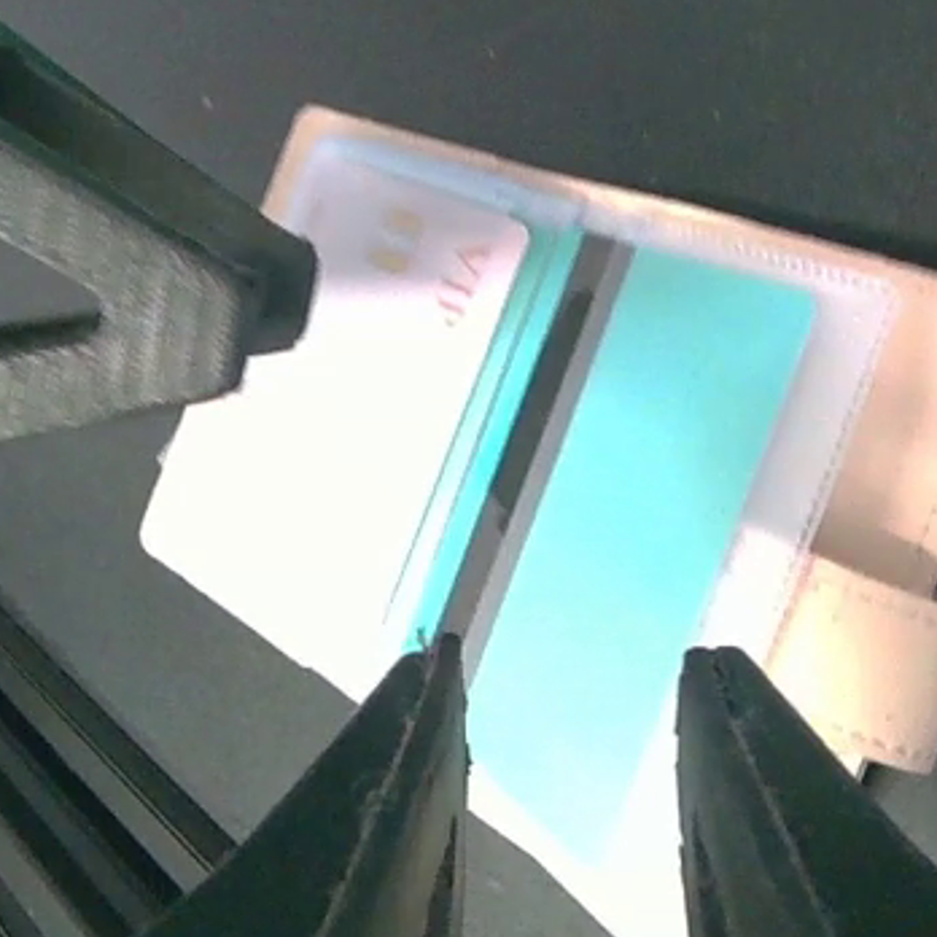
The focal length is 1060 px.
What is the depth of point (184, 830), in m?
0.218
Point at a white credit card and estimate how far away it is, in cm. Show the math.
Location: (297, 480)
Opposite edges: (256, 629), (405, 182)
Size in pixels = sqrt((405 - 256)^2 + (629 - 182)^2) = 471 px
Physical size ≈ 9.1 cm
Distance from the camera = focal length * physical size / size in pixels = 1060 * 9.1 / 471 = 20.5 cm
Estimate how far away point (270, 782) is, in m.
0.206
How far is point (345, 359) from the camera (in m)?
0.201
